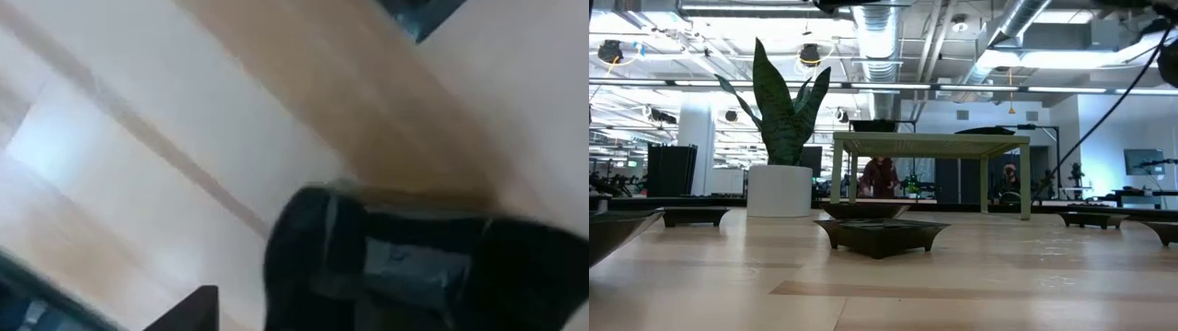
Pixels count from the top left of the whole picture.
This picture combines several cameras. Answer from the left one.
Q1. Lateral shift needed to align the end effector with the plate at [430, 272] in mm?
A1. 47 millimeters right.

Q2. Determine the axial distance between the fingertips and the plate at [430, 272]. Give it in mm.
A2. 34 millimeters.

